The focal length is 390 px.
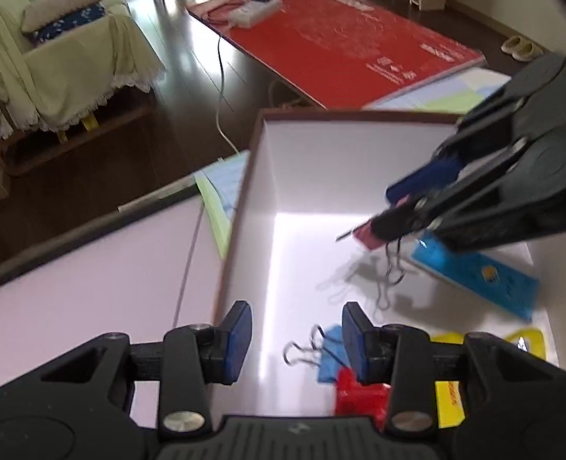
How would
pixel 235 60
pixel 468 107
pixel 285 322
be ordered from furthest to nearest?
pixel 235 60, pixel 468 107, pixel 285 322

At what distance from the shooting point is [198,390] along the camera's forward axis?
7.3 centimetres

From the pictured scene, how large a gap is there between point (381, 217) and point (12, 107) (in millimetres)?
1817

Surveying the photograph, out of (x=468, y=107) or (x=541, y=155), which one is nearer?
(x=541, y=155)

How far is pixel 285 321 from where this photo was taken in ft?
0.979

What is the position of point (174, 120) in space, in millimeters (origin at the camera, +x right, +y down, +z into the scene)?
(-541, -537, 1828)

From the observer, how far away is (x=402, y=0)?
2.602m

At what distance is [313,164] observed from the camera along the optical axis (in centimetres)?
31.4

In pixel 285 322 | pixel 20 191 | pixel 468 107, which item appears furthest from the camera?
pixel 20 191

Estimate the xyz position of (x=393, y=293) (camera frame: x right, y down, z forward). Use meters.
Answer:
(0.089, 0.052, 0.304)

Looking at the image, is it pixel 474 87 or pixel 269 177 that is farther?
pixel 474 87

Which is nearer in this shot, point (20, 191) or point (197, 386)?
point (197, 386)

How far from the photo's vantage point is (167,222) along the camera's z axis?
387 millimetres

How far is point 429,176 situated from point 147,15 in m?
3.549

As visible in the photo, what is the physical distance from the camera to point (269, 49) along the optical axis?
0.791 meters

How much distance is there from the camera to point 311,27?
84.3cm

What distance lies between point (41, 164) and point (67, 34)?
712 mm

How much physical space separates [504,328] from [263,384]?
193mm

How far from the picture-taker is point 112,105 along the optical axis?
6.007 feet

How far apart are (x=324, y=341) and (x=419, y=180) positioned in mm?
136

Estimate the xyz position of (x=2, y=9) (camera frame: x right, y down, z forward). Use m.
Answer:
(-1.302, -0.981, 1.215)

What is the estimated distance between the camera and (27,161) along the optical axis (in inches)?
66.53

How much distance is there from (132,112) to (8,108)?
0.650m
